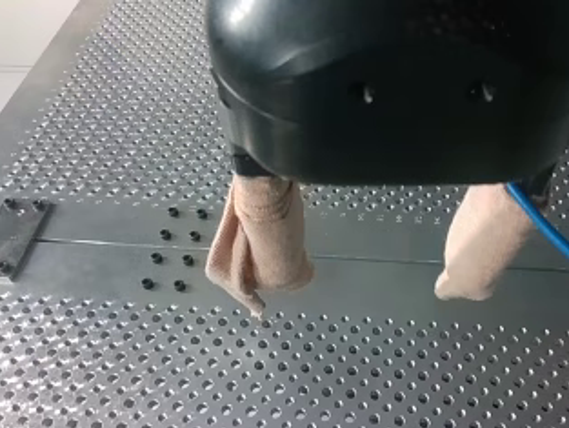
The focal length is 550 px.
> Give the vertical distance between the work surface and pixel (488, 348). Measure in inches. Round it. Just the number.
0
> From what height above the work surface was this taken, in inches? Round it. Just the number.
17
